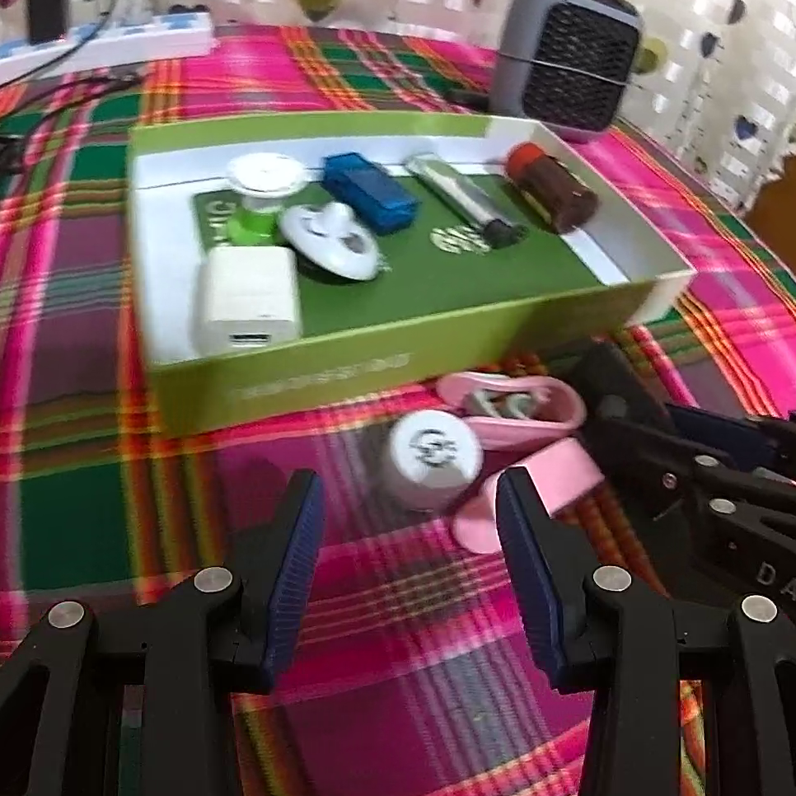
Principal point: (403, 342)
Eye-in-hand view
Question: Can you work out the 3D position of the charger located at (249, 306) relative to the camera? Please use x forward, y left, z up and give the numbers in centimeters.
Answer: (15.7, 5.0, 1.4)

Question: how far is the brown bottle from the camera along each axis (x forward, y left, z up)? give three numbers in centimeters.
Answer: (25.1, -8.2, 8.0)

